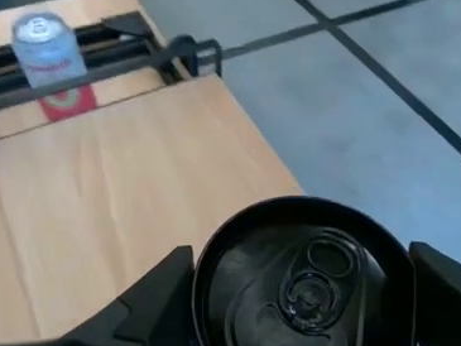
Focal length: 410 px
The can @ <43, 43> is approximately 6.5 centimetres in width.
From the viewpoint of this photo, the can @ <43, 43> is 42.9 centimetres away.
